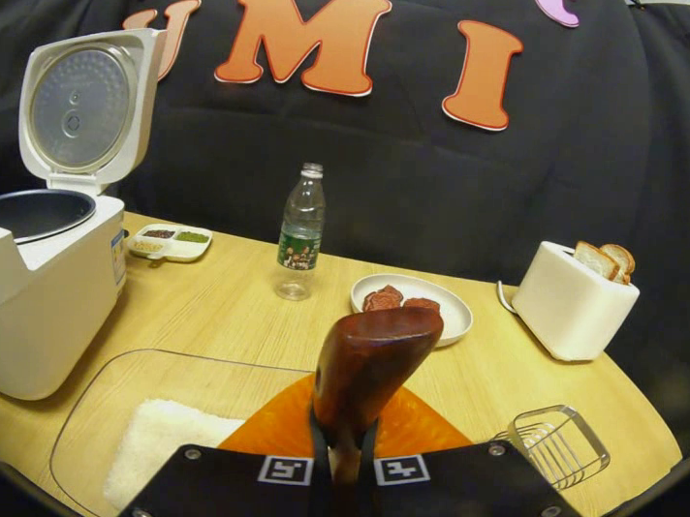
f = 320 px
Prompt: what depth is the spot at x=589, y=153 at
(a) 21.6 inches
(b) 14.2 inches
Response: a

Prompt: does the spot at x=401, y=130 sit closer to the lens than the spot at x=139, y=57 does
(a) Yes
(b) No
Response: b

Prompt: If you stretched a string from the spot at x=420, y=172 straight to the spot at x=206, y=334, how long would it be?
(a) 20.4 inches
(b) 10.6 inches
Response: a

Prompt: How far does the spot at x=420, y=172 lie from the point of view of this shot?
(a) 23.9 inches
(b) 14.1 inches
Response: a

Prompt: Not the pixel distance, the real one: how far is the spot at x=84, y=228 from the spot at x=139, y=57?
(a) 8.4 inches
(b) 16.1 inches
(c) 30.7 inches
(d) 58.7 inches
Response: a

